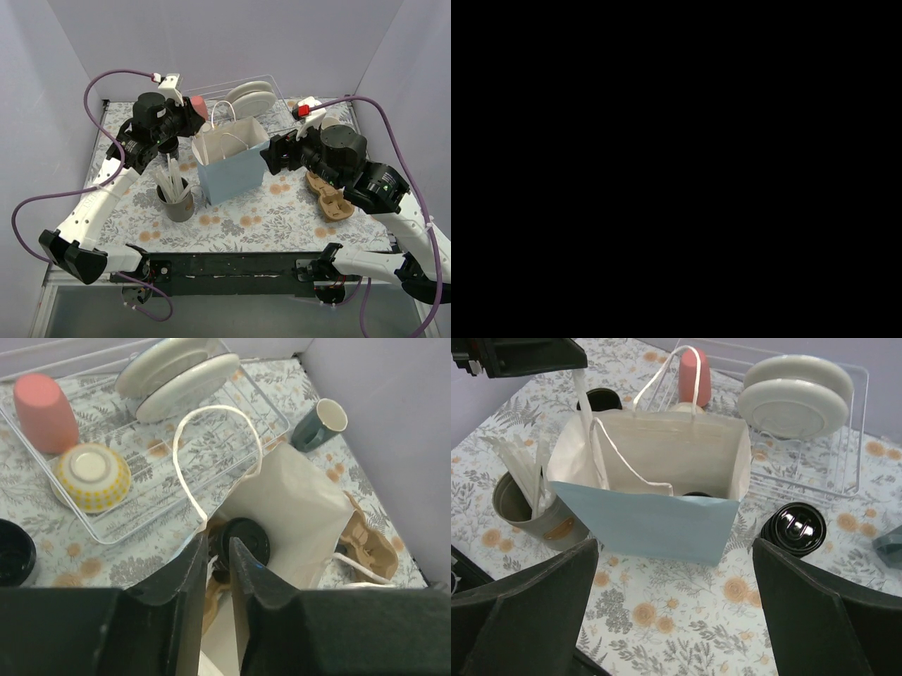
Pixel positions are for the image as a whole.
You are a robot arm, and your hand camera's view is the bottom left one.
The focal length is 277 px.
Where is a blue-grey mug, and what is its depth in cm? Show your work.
Position in the image: (318, 424)
Edges: (306, 414), (330, 439)
Size in pixels = √((330 − 306)² + (439 − 414)²) = 35 px
Real size ≈ 7.5 cm
Distance = focal length × real size ÷ size in pixels = 277 × 7.5 ÷ 35 = 59.4 cm
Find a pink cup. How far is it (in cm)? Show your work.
Position in the image: (45, 412)
Edges: (20, 423), (69, 403)
Size in pixels = √((69 − 20)² + (423 − 403)²) = 53 px
Real size ≈ 7.1 cm
Distance = focal length × real size ÷ size in pixels = 277 × 7.1 ÷ 53 = 37.1 cm
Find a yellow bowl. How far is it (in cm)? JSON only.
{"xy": [92, 475], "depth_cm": 40.5}
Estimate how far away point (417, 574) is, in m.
0.680
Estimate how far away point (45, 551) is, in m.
0.414
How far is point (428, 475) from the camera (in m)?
0.644
